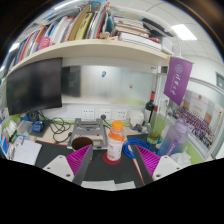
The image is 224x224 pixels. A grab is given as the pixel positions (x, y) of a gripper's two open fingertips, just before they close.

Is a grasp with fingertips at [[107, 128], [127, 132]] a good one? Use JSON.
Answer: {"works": true}

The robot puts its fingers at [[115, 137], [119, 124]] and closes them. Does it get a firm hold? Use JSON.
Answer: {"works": true}

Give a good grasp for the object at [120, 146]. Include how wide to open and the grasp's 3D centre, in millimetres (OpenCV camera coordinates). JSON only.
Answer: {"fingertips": [[106, 129], [127, 132]], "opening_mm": 79, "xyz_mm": [16, 70, 309]}

